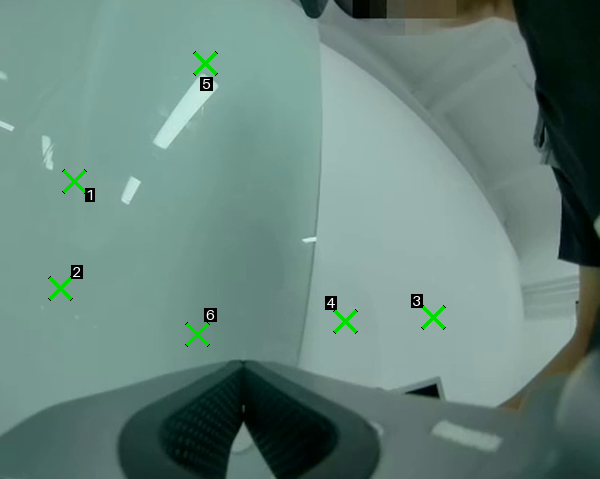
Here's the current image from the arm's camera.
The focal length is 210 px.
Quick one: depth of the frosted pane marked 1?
9.1 inches.
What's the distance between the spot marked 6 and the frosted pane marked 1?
13.4 inches.
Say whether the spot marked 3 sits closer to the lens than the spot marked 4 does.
Nope.
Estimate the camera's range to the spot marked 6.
10.9 inches.
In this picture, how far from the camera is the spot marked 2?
7.3 inches.
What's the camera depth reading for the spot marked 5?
17.7 inches.
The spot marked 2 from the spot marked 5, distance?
24.4 inches.
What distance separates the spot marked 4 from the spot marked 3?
13.3 inches.
